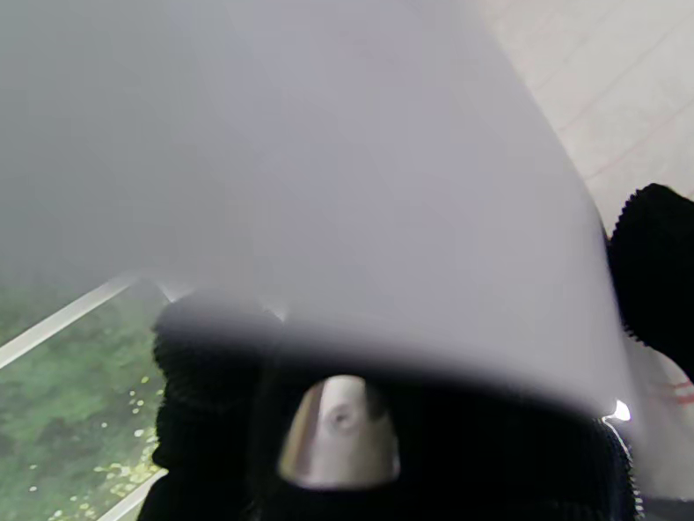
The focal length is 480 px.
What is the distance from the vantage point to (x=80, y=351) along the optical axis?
42.6 cm

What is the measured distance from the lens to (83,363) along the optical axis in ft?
1.403

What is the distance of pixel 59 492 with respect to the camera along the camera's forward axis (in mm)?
437

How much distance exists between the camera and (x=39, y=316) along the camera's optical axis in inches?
15.99

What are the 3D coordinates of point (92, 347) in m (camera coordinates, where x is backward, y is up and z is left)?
(-0.430, -0.072, 0.211)

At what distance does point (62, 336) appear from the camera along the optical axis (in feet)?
1.368

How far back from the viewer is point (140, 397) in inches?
17.93

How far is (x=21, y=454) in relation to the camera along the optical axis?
0.417 m

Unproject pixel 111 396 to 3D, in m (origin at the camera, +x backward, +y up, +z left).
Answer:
(-0.443, -0.118, 0.202)

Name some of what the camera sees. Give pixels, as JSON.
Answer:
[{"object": "blurred curved sheet", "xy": [359, 167]}]

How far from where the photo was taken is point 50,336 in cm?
41.3
